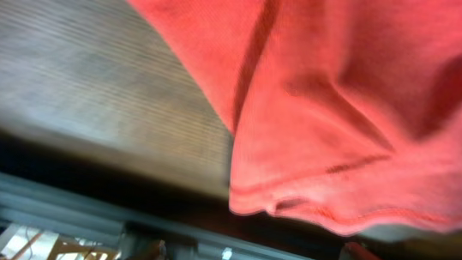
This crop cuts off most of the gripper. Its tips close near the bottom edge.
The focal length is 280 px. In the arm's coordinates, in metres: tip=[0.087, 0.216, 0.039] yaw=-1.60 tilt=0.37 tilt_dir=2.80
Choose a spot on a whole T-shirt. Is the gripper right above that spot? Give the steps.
Whole T-shirt: pixel (367, 93)
Where the gripper would land: (265, 157)
Error right in the image ~ 0.036 m
Error up in the image ~ 0.036 m
Image right, in the arm's axes = (cos(yaw), sin(yaw)) = (cos(-1.60), sin(-1.60)) = (-0.029, -1.000)
Image up, in the arm's axes = (-sin(yaw), cos(yaw)) = (1.000, -0.029)
Move = error right * image right + error up * image up = 0.036 * (-0.029, -1.000) + 0.036 * (1.000, -0.029) = (0.035, -0.037) m
Goal = tip + move = (0.087, 0.216) + (0.035, -0.037) = (0.122, 0.179) m
Length of the move = sqrt(0.035**2 + (-0.037)**2) = 0.051 m
Lined up (within 0.02 m)? 0.051 >= 0.02, so no
